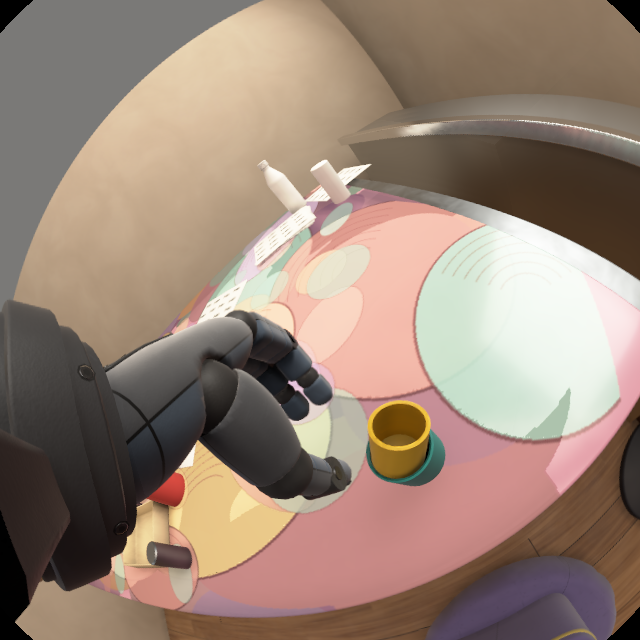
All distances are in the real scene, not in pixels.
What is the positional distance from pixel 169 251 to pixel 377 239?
1.29 metres

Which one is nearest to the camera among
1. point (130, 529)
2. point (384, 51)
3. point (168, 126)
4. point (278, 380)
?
point (130, 529)

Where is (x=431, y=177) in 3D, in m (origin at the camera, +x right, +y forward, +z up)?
(0.394, 0.762, 0.504)

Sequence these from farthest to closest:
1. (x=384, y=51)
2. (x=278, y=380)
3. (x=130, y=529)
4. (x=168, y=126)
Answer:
(x=384, y=51) > (x=168, y=126) > (x=278, y=380) > (x=130, y=529)

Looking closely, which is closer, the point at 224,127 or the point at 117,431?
the point at 117,431

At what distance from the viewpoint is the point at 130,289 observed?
129.7 centimetres

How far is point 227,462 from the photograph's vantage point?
67 mm

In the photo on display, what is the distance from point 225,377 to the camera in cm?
6.9

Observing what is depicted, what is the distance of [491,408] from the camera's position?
7.21 inches

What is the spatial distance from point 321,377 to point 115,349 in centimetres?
197.0

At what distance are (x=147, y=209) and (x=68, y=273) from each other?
726 mm

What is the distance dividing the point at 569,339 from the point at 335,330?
11.65 inches

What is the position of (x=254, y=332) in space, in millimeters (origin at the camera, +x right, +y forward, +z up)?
(-30, 116, -6)

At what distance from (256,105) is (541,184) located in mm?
1310

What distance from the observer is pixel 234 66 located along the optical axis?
2.698ft

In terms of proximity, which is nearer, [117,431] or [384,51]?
[117,431]

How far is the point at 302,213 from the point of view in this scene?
2.575ft

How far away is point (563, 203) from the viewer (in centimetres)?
34.0

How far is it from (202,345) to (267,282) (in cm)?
56.5

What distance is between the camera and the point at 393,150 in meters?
0.82

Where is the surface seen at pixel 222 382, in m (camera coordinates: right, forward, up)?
(-0.027, 0.067, -0.017)

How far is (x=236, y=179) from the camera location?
3.902ft
